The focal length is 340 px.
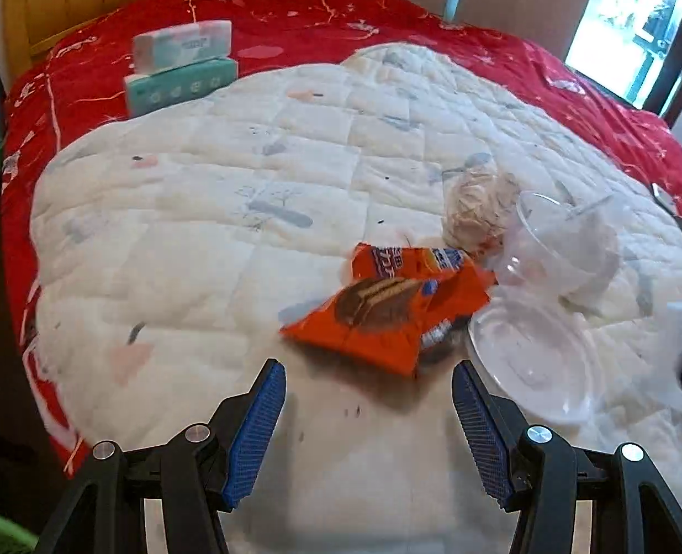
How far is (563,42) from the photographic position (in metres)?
1.16

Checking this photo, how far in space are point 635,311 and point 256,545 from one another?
0.986ft

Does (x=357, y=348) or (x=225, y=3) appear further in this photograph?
(x=225, y=3)

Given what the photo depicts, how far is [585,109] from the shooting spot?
2.112ft

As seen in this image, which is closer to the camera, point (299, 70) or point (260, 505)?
point (260, 505)

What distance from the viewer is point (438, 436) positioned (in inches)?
5.33

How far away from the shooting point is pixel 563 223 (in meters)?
0.19

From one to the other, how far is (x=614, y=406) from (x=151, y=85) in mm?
557

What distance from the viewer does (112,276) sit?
6.66 inches

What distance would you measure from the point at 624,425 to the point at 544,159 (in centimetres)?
33.9

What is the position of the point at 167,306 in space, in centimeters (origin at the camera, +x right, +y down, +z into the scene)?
(-8.9, 1.5, 15.9)

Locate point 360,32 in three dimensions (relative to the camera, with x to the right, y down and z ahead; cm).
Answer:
(4.0, -66.9, 76.2)

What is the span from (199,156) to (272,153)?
0.211 feet

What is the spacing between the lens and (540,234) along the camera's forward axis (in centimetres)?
19.9

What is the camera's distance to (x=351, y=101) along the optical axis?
0.38 metres

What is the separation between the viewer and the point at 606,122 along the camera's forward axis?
63.3cm

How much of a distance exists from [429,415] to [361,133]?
278 millimetres

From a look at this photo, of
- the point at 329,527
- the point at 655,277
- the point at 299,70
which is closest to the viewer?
the point at 329,527

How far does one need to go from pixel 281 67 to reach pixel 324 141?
0.26m

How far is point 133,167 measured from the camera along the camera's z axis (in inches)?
9.54

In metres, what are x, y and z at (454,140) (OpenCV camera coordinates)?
(0.124, -0.153, 0.343)

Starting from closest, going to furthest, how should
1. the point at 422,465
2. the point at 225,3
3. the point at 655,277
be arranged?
the point at 422,465
the point at 655,277
the point at 225,3

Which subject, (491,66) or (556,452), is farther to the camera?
(491,66)
